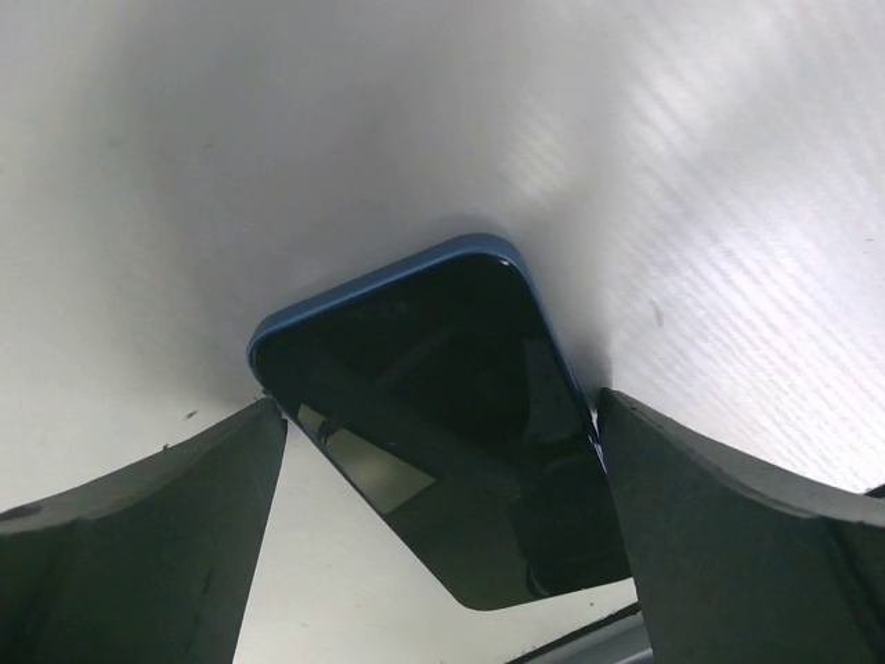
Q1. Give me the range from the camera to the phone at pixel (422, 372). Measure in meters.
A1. 0.134 meters.

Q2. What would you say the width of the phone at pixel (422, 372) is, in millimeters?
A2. 71 millimeters.

